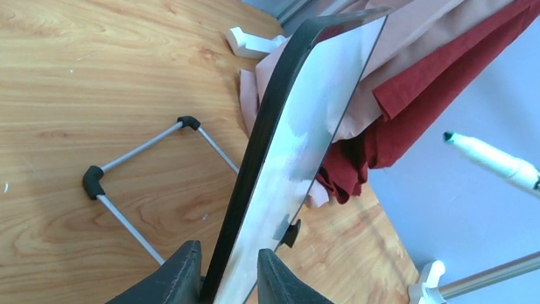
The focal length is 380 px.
Do you know how far the fingertips are from the marker @ (513, 169)?
(1) 3.2 inches (2) 6.4 inches (3) 4.5 inches (4) 9.1 inches
(3)
